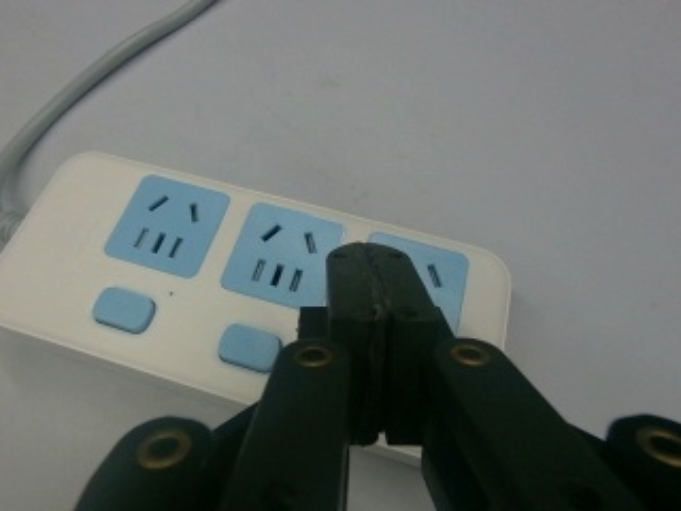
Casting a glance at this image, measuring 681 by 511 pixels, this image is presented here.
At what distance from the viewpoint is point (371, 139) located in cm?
21.4

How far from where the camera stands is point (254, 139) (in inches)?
8.35

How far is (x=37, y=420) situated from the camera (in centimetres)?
15.4

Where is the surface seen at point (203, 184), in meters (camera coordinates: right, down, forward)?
(-0.050, -0.026, 0.165)

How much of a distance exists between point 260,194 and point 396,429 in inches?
4.17

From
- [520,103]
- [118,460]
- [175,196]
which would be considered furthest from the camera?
[520,103]

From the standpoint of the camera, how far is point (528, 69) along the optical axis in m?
0.24

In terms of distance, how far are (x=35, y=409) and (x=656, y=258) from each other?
0.794 ft

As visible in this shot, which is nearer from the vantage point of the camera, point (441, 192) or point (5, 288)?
point (5, 288)

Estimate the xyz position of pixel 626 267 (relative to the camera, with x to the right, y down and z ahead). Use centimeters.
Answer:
(11.4, 0.5, 18.9)

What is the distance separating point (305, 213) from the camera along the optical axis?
0.16 m

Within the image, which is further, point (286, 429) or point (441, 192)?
point (441, 192)

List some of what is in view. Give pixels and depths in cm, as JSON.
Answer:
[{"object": "strip", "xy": [192, 277], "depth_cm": 14.8}]

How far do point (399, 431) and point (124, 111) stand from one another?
205 millimetres

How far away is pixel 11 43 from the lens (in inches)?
9.33

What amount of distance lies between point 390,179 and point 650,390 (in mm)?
125

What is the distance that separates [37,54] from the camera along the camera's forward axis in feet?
0.77

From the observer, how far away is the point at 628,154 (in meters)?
0.21
